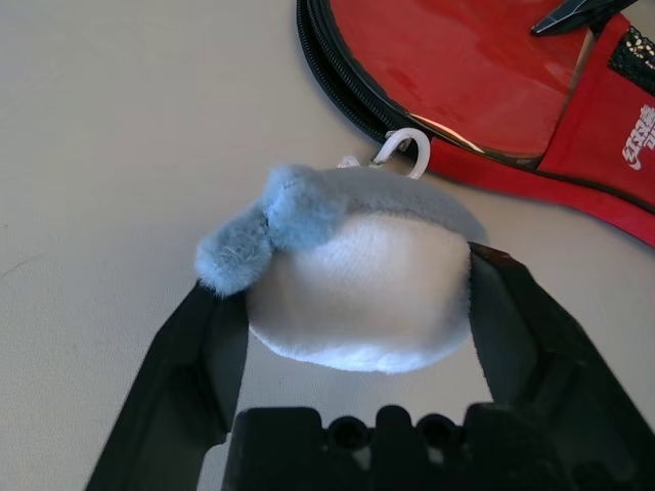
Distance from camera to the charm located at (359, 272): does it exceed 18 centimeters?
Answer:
No.
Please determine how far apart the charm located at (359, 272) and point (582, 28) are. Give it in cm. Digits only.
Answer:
24.8
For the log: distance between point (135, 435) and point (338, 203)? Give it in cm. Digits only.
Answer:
6.5
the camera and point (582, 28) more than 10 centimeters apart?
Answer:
Yes.
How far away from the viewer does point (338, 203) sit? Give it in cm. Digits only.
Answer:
10.2
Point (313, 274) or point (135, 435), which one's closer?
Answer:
point (135, 435)
